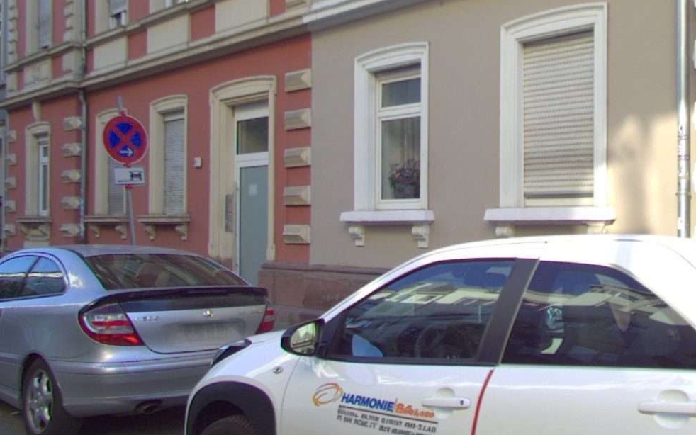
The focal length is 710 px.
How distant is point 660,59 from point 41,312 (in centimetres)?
553

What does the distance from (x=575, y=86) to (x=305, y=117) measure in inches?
165

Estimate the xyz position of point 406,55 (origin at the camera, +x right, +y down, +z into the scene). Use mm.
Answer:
(739, -1946, 8735)

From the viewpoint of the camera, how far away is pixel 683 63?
6137mm

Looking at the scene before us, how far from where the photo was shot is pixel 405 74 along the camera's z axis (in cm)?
903

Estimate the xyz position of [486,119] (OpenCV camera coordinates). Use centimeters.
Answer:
(156, -107, 776)

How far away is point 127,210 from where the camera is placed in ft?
46.7

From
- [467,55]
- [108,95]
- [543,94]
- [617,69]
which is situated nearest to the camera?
[617,69]

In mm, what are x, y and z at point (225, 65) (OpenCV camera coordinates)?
(-1894, -2358, 11734)

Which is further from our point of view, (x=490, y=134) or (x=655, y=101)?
(x=490, y=134)

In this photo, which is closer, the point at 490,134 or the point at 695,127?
the point at 695,127

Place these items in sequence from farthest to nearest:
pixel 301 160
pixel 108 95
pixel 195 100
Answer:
pixel 108 95
pixel 195 100
pixel 301 160

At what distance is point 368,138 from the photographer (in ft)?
30.6

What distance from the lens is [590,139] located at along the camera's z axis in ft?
22.8

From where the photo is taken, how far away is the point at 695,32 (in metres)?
5.98

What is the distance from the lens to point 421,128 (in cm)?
850

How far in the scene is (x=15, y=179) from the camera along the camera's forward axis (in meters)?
18.1

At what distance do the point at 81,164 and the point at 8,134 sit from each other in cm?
391

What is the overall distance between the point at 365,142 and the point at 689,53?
4423 mm

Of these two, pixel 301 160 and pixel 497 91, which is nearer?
pixel 497 91

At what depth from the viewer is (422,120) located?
958 cm

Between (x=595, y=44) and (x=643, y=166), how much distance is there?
1.45m

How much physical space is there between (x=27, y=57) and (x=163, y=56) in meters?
6.31
